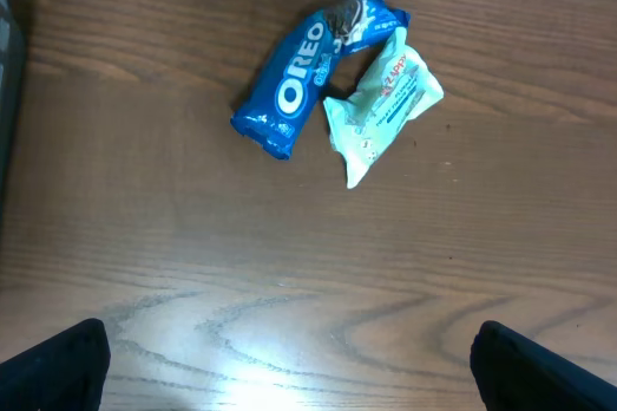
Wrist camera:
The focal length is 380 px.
[request] Gripper-to-snack at 399,89 alignment offset, please. Reply in plain English.
[reply] Move 9.3 cm right and 1.9 cm up.
[request] Checking alignment with the blue Oreo pack: does the arm go left or right? Reply in plain English.
[reply] Right.
[request] how far is the blue Oreo pack in front of gripper along the direction its pointing
Reply in plain English.
[reply] Looks like 28.1 cm.
[request] Report the distance the snack at 399,89 lies ahead of the fingertips along the gripper's heading. Reply in plain English.
[reply] It's 26.0 cm.
